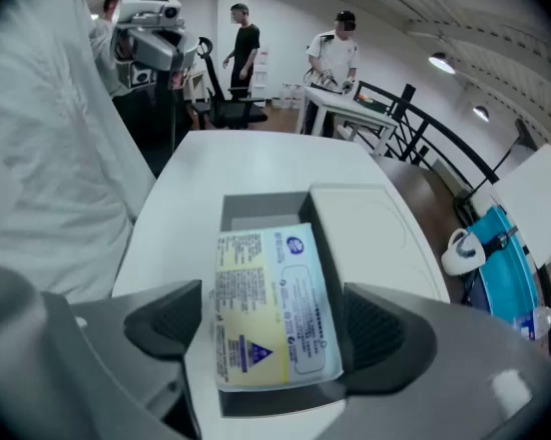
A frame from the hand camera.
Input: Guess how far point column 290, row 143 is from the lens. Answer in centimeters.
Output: 41.0 centimeters
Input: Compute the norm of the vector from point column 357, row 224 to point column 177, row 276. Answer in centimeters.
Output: 24.6 centimeters
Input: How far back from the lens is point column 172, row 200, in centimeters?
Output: 25.2 centimeters
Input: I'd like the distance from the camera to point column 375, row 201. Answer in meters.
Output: 0.198 meters
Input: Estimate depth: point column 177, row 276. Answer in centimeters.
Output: 18.1 centimeters
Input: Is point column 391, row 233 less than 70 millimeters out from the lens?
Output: no
